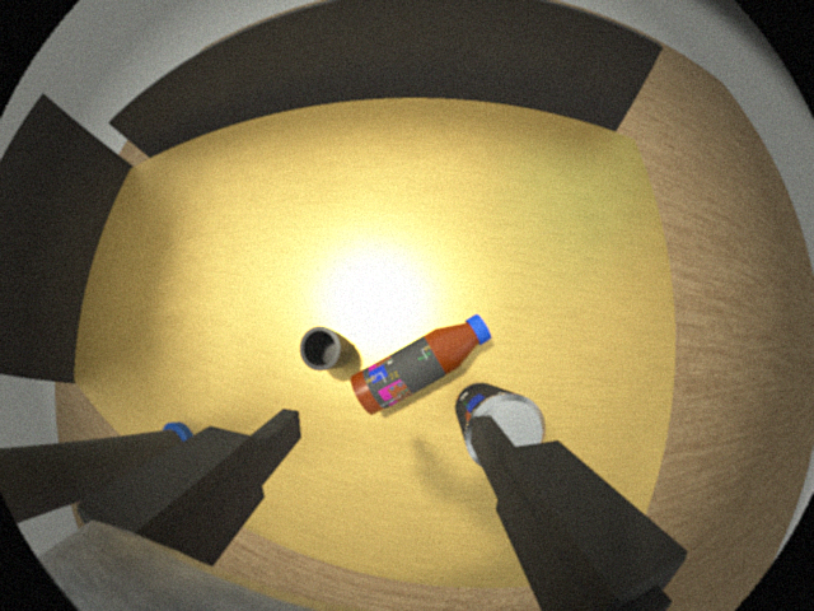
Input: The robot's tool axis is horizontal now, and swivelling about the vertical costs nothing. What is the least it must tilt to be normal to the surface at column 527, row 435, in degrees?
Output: 90°
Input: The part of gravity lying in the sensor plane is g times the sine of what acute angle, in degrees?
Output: 14°
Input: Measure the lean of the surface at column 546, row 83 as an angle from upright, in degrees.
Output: 0°
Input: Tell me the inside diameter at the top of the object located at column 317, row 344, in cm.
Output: 4 cm
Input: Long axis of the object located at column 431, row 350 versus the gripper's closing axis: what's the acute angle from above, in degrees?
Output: 30°
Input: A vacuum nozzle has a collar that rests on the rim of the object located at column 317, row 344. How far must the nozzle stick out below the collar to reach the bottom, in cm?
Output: 4 cm
